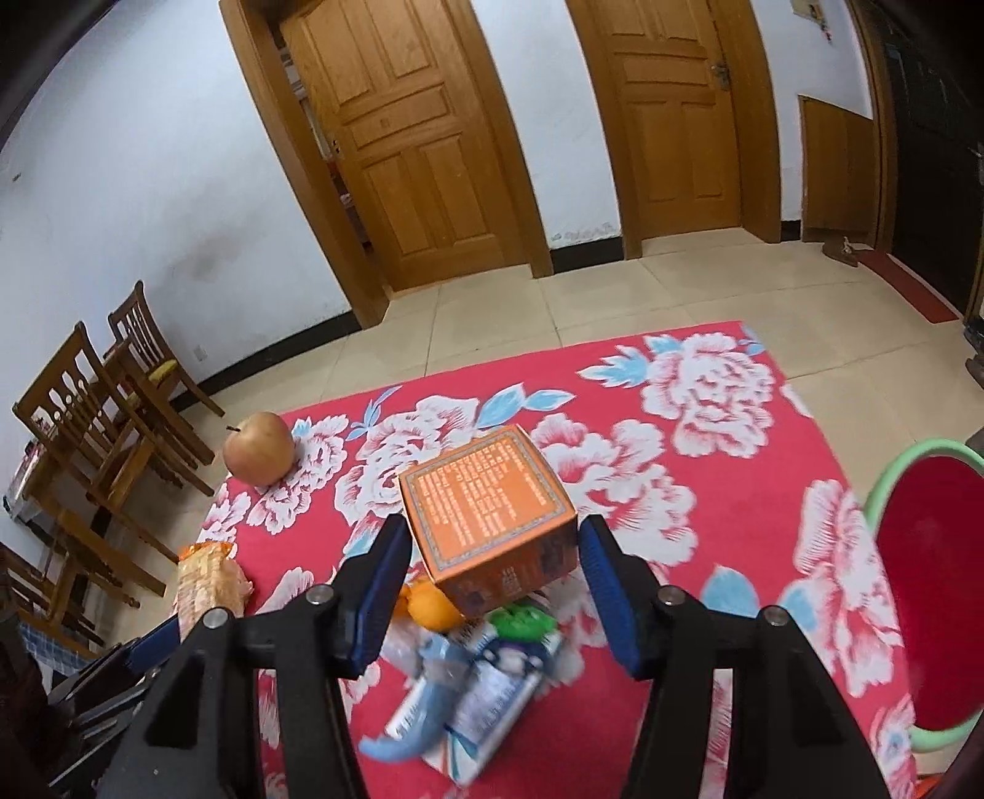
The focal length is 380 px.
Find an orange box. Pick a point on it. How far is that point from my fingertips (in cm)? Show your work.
Where the fingertips would meet: at (496, 531), depth ≈ 12.9 cm
Orange box: at (493, 520), depth ≈ 11.0 cm
Ahead = object depth − fingertip depth = 11.0 − 12.9 = -1.9 cm
Right of the fingertips ≈ -0.1 cm
Down from the fingertips ≈ -0.9 cm
Total distance = √(ahead² + right² + down²) = √((-1.9)² + (-0.1)² + (-0.9)²) = 2.1 cm
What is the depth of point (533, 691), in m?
0.149
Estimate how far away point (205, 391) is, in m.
1.967
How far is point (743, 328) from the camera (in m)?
0.280
